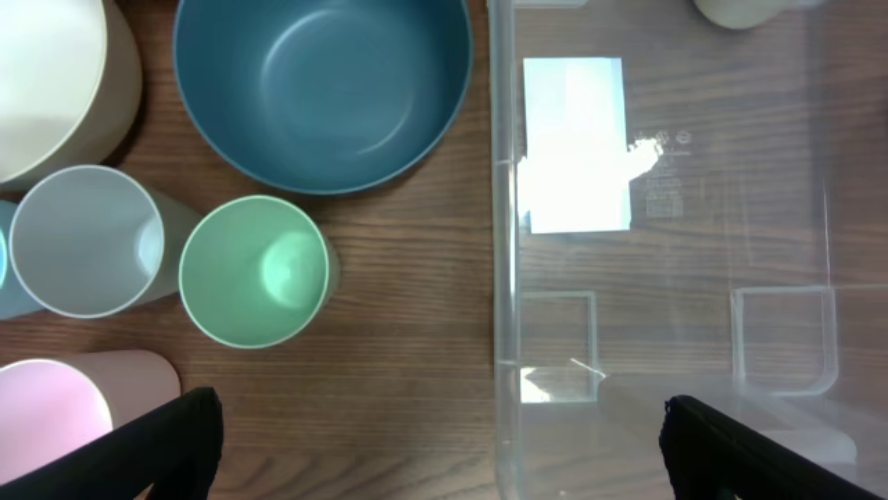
Input: Rotate this picture by 180°. Which side is the green cup at 260,263 on relative to the light blue cup at 17,303, right or left?
1) right
2) left
Output: 2) left
Input: With the camera's rightward direction counted as positive, is the sideways correction the gripper needs to line up with the green cup at 260,263 negative or positive?
1) positive
2) negative
Output: 2) negative
Input: If the picture were mirrored top-to-bottom, would the green cup at 260,263 then sit nearer the top edge than the pink cup at 72,396?
1) yes
2) no
Output: 2) no
